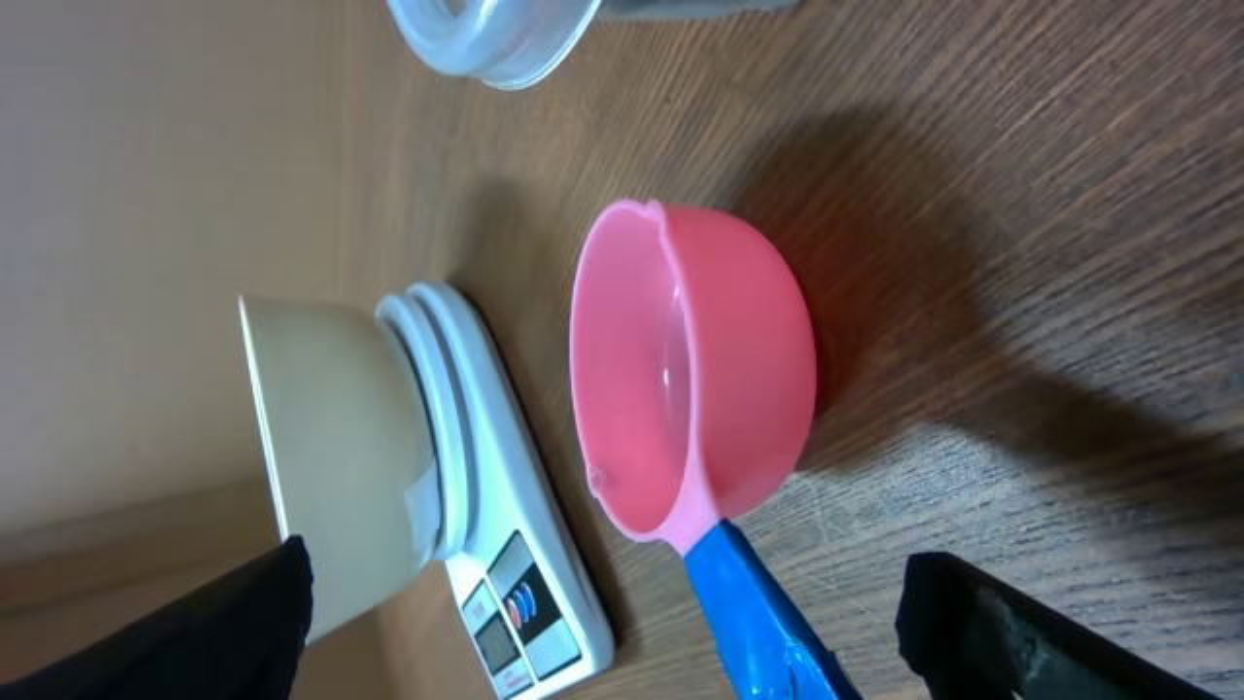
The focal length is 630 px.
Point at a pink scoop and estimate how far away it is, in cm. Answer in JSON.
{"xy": [663, 350], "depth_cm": 16.9}
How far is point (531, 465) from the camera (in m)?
0.27
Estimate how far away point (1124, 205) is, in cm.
8.8
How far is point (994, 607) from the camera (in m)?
0.08
